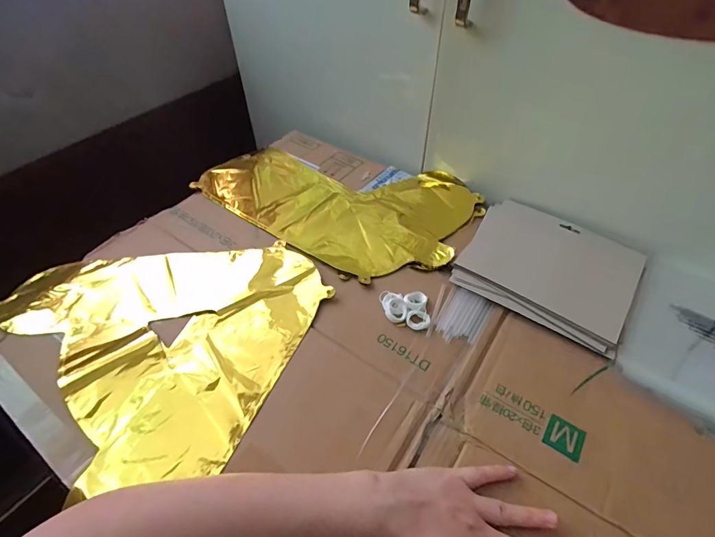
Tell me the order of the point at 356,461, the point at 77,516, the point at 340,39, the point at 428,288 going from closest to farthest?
1. the point at 77,516
2. the point at 356,461
3. the point at 428,288
4. the point at 340,39

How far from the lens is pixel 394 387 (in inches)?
15.94

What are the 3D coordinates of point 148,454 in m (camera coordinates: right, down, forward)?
(-0.193, 0.172, 0.365)

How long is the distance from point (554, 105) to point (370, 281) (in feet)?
1.572

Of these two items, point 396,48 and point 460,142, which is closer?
point 460,142

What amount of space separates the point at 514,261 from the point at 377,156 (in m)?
0.590

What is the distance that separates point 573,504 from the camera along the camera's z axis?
34.0 centimetres

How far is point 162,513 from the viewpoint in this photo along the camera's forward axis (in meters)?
0.268

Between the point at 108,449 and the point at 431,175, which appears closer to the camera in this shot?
the point at 108,449

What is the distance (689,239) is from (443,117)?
1.387ft

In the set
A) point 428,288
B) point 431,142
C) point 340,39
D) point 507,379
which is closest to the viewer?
point 507,379

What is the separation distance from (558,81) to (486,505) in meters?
0.666

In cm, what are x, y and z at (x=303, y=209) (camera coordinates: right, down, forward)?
(-8.1, -8.8, 59.1)

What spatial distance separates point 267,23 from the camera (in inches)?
34.36

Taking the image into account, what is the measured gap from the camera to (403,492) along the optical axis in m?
0.305

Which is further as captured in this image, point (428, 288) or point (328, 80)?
point (328, 80)

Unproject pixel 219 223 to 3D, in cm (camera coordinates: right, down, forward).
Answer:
(-19.7, -6.4, 56.4)

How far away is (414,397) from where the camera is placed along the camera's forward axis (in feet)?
1.307

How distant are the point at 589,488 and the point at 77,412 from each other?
481mm

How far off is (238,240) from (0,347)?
290mm

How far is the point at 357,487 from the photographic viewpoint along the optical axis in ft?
0.978

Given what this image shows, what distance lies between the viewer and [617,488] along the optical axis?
1.138 feet

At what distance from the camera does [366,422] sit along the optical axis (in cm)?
38.0
